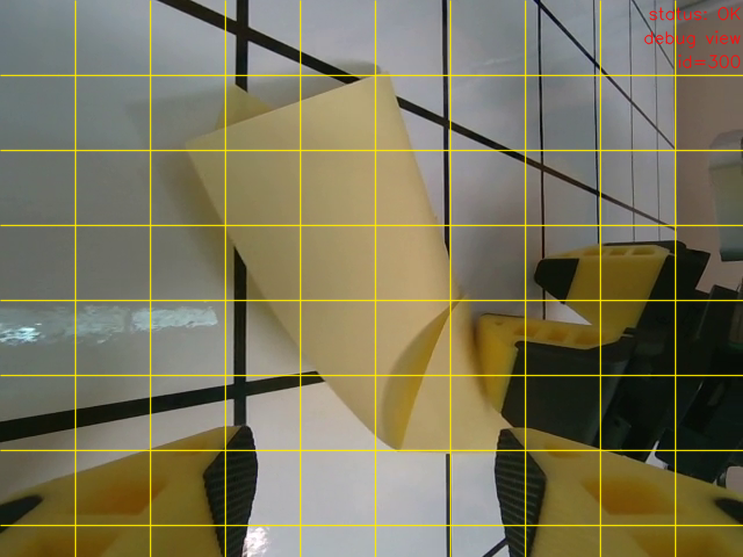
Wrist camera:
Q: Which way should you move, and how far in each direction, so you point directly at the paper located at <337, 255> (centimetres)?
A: 1.2 centimeters to the left, 1.4 centimeters up
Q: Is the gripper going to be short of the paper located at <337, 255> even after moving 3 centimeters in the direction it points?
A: Yes
